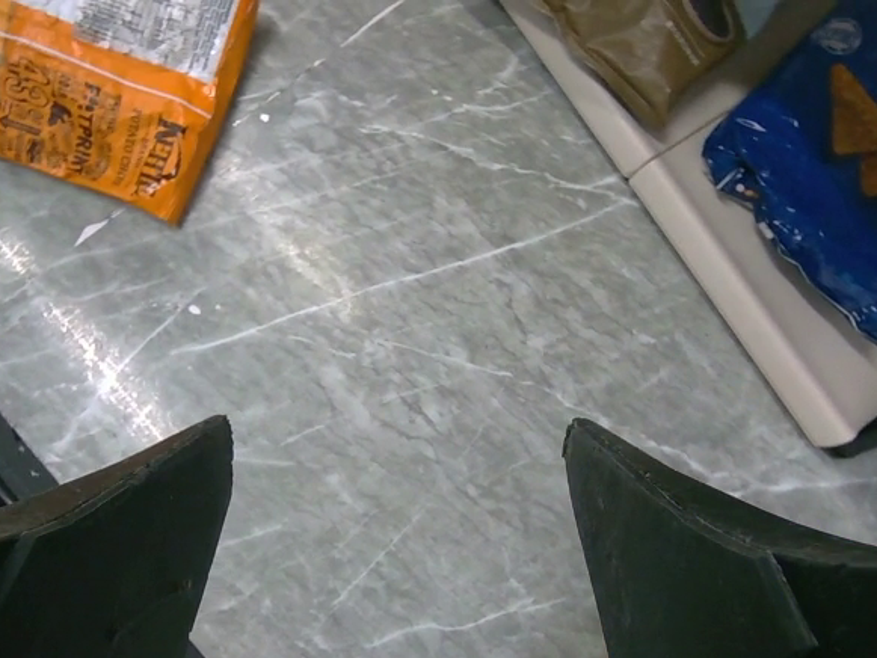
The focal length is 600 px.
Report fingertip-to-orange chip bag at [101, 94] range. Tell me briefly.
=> 35.3 centimetres from the fingertips.
